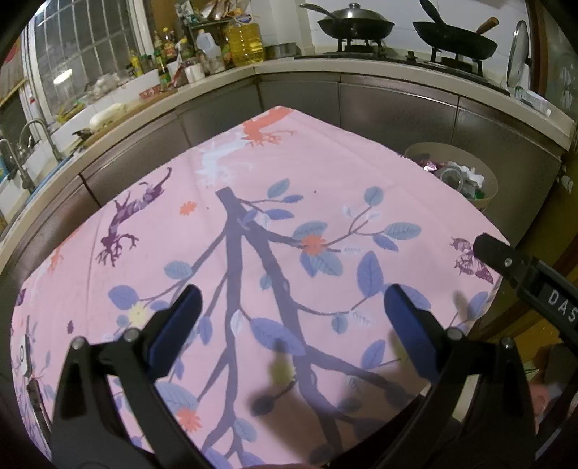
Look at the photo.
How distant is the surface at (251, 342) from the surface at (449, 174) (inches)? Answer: 14.1
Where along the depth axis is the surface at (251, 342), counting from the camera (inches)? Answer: 7.2
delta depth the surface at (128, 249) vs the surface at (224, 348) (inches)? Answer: 3.7
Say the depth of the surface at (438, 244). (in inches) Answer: 8.7
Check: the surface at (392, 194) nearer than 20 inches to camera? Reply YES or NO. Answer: YES
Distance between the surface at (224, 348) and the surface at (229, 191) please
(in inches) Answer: 8.7
